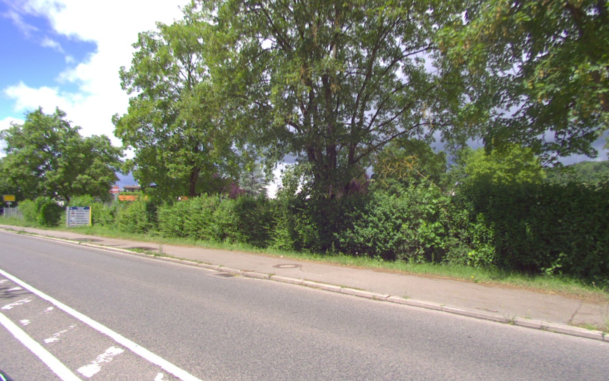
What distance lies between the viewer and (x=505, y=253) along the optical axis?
8.89 meters

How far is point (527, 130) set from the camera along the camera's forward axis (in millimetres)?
10408

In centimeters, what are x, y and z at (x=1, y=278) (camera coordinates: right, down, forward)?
(-641, 182, 803)

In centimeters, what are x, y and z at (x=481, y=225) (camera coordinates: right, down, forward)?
(427, 81, 902)

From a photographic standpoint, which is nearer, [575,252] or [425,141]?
[575,252]

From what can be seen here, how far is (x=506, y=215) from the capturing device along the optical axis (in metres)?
8.68

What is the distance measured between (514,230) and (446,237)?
1671 mm

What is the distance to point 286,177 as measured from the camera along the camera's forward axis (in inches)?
439

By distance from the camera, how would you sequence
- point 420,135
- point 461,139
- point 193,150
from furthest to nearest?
1. point 193,150
2. point 420,135
3. point 461,139

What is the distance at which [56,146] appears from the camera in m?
31.9

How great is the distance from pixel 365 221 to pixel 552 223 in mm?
4775

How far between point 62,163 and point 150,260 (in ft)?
81.3

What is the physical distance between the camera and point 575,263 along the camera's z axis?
777 centimetres

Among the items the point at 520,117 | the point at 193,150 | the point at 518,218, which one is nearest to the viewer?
the point at 518,218

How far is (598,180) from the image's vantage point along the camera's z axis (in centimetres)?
847

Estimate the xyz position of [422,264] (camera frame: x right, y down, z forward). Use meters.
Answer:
(2.92, 1.79, 9.24)

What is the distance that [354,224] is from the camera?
11483 millimetres

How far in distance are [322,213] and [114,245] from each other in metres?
9.88

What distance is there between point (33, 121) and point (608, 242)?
127ft

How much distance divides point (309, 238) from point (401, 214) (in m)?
3.41

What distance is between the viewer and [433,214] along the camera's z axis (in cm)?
982

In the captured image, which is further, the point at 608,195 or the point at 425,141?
the point at 425,141

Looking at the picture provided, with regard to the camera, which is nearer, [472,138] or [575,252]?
[575,252]
